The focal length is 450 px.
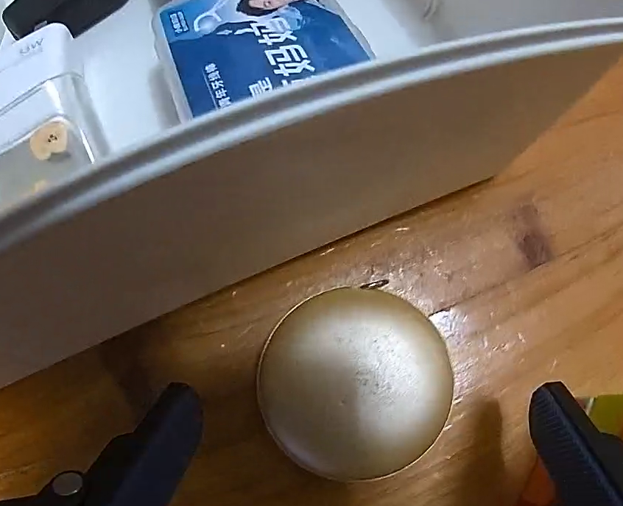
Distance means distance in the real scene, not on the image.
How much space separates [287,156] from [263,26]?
0.254 feet

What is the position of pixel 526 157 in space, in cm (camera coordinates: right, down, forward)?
(7.8, -3.6, 15.1)

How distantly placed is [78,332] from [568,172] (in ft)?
0.56

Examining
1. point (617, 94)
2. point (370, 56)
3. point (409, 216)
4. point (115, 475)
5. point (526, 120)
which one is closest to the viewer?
point (115, 475)

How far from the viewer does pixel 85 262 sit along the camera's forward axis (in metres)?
0.07

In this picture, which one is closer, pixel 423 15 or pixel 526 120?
pixel 526 120

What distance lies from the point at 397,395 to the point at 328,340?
23mm

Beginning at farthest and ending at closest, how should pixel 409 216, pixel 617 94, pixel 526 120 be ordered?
pixel 617 94
pixel 409 216
pixel 526 120

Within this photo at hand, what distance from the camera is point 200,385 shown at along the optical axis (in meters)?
0.13

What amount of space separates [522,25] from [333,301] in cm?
10.7

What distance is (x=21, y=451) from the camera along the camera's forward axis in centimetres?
11.7

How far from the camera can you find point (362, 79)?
0.06m

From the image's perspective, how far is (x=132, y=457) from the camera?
0.08m

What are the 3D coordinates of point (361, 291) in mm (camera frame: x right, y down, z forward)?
(13, 10, 121)

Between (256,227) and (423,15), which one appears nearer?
(256,227)

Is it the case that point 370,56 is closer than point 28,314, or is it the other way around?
point 28,314

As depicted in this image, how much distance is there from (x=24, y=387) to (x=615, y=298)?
0.21 metres

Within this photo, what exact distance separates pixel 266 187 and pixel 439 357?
0.226ft

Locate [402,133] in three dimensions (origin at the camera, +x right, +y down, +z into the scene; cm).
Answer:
(1.6, -2.1, 7.7)

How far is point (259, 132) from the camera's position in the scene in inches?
2.23

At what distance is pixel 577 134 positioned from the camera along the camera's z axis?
15.5 cm

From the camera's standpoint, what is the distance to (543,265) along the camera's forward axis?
0.14 meters

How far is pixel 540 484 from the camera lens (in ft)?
0.36
